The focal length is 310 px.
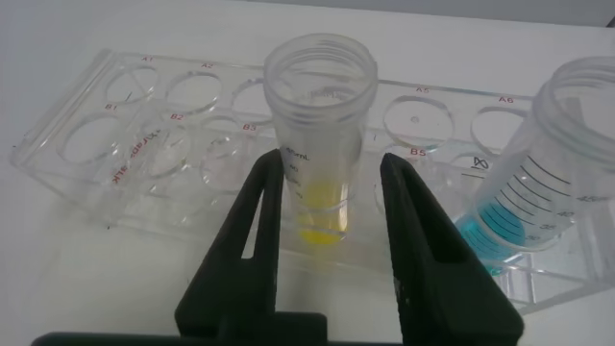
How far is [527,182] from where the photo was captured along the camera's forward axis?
0.360 feet

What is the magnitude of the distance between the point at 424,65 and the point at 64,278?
29.8cm

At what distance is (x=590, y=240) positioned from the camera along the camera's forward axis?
0.582 feet

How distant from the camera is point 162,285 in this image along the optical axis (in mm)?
178

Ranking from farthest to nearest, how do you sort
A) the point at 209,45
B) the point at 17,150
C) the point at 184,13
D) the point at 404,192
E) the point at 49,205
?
the point at 184,13, the point at 209,45, the point at 17,150, the point at 49,205, the point at 404,192

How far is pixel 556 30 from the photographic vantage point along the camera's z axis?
10.82 inches

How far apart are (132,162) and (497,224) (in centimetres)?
23.0

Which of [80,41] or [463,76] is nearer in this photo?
[463,76]

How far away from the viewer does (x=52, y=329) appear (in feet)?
0.554

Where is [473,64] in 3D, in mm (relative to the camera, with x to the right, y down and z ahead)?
(140, -93, 259)

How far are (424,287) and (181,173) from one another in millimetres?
183

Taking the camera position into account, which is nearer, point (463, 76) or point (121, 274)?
point (121, 274)

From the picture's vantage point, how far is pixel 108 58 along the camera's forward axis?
0.959 ft

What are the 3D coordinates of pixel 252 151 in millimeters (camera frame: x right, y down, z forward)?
(-38, -18, 223)

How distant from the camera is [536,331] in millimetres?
155

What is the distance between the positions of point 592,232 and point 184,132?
27.4 centimetres

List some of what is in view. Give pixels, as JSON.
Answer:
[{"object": "clear rack", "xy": [143, 143]}]

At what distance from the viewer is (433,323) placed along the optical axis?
0.223ft
